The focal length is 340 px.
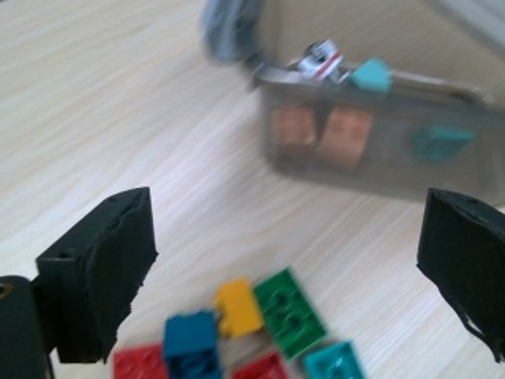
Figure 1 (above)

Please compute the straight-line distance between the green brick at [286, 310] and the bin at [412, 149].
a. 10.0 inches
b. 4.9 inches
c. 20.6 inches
b
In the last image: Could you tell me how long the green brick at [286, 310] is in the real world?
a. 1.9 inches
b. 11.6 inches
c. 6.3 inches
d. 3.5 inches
a
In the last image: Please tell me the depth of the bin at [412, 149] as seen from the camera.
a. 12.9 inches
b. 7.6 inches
b
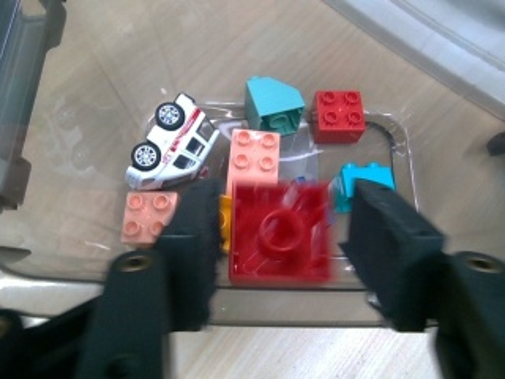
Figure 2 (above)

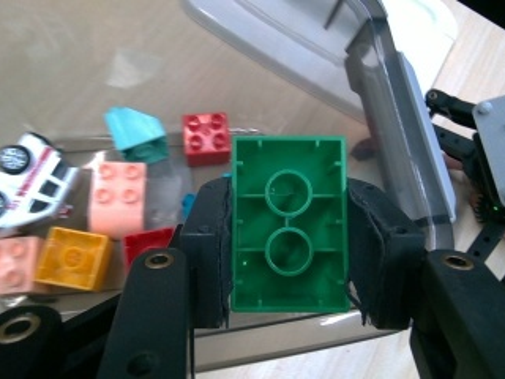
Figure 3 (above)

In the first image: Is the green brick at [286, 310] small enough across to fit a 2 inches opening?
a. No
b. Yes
b
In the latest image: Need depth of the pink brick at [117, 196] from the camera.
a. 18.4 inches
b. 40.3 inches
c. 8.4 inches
c
